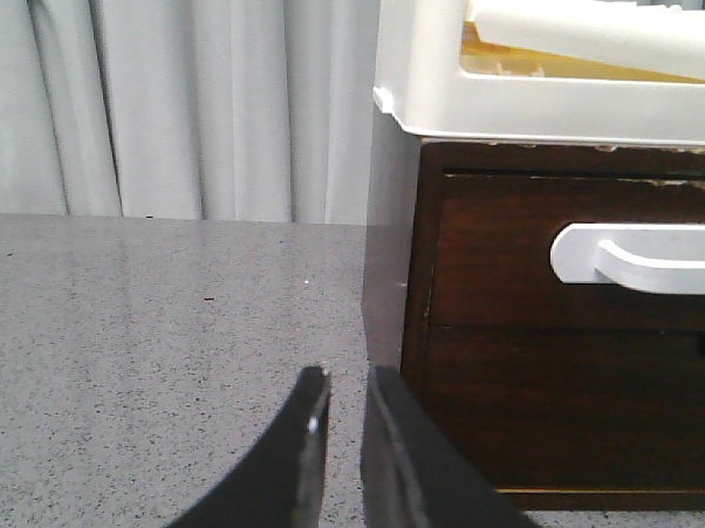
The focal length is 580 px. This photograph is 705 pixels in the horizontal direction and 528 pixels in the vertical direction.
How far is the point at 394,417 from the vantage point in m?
0.092

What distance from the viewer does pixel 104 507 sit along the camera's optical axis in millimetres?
330

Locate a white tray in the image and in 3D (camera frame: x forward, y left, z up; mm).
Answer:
(442, 96), at (257, -40, 75)

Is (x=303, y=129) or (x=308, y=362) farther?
(x=303, y=129)

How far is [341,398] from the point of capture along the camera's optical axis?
434 millimetres

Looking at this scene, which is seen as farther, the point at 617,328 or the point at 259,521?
the point at 617,328

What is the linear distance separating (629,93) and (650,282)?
0.085 m

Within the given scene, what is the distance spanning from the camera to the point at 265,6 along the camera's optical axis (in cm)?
69.3

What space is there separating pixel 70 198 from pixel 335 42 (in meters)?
0.421

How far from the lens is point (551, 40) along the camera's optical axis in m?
0.251

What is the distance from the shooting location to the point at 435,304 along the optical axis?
0.289 metres

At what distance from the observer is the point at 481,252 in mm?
278

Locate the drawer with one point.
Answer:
[572,244]

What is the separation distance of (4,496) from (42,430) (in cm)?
5.9

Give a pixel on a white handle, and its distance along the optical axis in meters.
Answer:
[635, 254], 0.272 meters

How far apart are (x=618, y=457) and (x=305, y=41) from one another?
0.594 metres

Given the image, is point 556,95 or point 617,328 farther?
point 617,328

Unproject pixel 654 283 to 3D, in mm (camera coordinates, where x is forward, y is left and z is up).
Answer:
(252, -130, -8)

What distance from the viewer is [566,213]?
0.272 metres

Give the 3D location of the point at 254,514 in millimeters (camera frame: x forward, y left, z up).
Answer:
(68, 11, -29)
